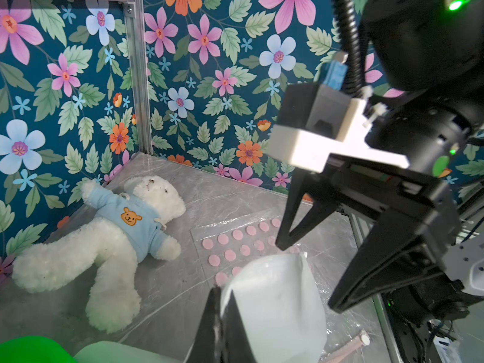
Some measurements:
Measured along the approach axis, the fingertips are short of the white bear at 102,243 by 0.211 metres.
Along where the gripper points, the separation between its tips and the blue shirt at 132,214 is 0.269 metres.
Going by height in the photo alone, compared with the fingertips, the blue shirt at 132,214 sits higher.
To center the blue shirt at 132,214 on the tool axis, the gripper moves 0.181 metres to the left and 0.147 metres down.
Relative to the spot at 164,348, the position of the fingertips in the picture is higher.
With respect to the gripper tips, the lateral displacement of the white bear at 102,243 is 0.215 metres to the left.
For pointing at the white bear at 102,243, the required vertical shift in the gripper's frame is down.
